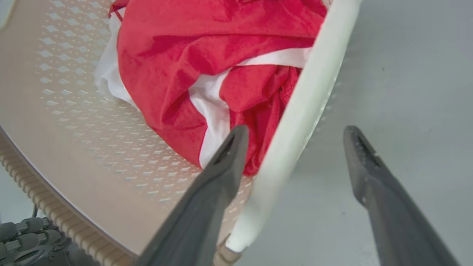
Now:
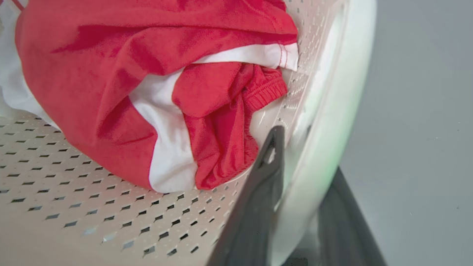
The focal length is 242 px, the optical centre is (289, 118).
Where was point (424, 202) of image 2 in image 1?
out of view
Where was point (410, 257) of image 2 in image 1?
out of view
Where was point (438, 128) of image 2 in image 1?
out of view
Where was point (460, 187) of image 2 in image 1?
out of view
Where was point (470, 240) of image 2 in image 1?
out of view
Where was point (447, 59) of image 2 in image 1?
out of view
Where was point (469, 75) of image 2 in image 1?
out of view
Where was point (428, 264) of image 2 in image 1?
out of view
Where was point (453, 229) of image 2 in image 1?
out of view
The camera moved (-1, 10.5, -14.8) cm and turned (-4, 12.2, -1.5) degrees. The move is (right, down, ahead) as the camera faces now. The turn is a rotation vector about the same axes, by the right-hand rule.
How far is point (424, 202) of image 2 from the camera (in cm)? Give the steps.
Same point in image 1: out of view, so can't triangulate
Depth by eye ≈ 34.0 cm
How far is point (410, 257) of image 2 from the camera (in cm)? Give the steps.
Same point in image 1: out of view, so can't triangulate
Depth by eye ≈ 33.7 cm
